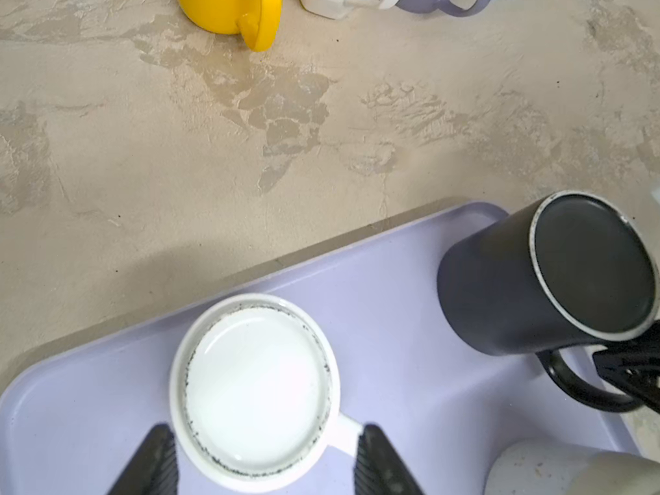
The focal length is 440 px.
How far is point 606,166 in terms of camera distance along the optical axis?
0.43 meters

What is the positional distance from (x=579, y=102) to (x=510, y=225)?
241 millimetres

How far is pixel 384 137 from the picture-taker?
1.206ft

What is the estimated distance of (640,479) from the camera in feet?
0.81

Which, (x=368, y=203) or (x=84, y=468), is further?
(x=368, y=203)

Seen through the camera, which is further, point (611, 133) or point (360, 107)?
point (611, 133)

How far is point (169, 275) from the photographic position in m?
0.29

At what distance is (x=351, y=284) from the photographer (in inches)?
12.66

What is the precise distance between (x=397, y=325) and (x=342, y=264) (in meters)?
0.06

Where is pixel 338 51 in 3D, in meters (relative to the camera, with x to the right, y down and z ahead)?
(0.005, -0.164, 0.377)

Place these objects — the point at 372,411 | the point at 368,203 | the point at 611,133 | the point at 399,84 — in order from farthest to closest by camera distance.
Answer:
the point at 611,133 → the point at 399,84 → the point at 368,203 → the point at 372,411

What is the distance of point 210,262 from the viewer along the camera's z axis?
29.8 cm

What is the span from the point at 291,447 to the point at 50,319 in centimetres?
17.0

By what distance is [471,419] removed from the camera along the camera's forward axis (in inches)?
12.74

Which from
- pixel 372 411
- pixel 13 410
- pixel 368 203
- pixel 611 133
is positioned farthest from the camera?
pixel 611 133

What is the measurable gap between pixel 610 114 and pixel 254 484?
0.45 m

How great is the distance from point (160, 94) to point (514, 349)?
0.30m

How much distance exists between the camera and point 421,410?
0.32 m

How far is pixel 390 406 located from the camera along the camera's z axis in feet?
1.01

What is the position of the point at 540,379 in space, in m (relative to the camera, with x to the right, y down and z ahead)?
(0.147, 0.085, 0.347)

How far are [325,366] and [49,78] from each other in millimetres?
279

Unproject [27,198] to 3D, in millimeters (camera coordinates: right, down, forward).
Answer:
(-206, -31, 270)

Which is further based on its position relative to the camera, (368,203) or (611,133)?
(611,133)
